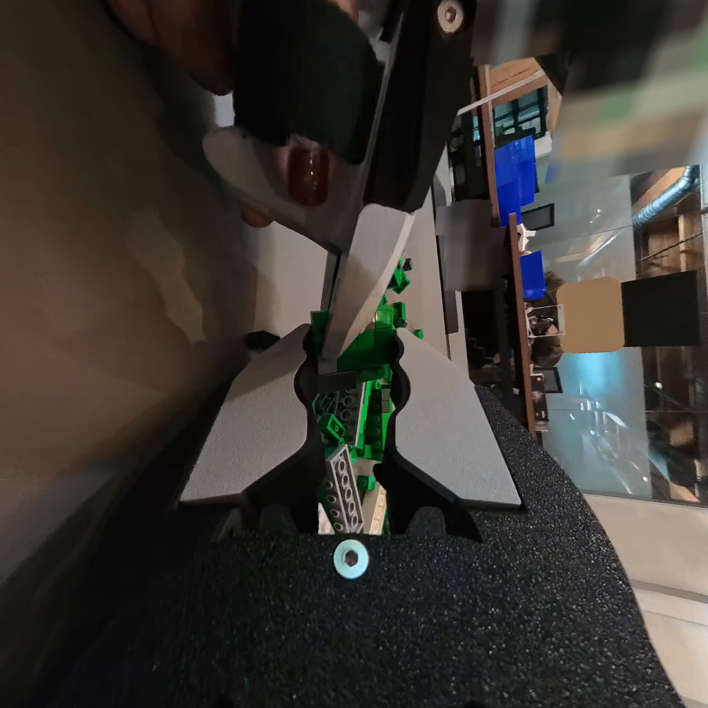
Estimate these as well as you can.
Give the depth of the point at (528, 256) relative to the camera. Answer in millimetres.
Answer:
1592 mm
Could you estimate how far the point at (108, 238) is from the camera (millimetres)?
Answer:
84 mm
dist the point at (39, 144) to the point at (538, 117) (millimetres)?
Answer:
4707 mm
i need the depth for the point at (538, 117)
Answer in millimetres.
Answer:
3343 mm
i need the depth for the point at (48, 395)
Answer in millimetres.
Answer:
71 mm
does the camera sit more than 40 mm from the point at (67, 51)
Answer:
Yes
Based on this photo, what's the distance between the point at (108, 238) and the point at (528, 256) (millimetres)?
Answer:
1879 mm
